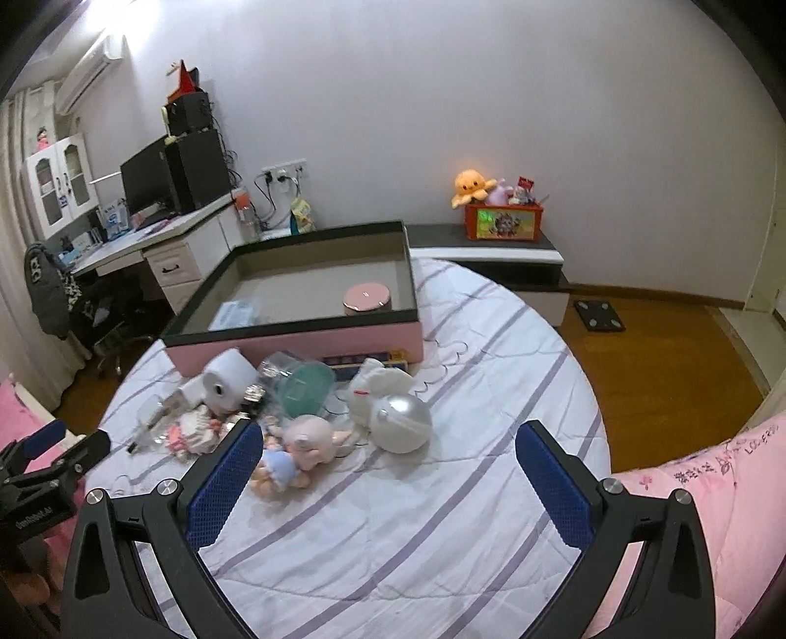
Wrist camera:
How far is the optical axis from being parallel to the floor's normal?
53°
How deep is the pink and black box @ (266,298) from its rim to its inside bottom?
5 centimetres
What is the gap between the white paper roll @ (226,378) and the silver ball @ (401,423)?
11 centimetres
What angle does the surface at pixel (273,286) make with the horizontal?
1°
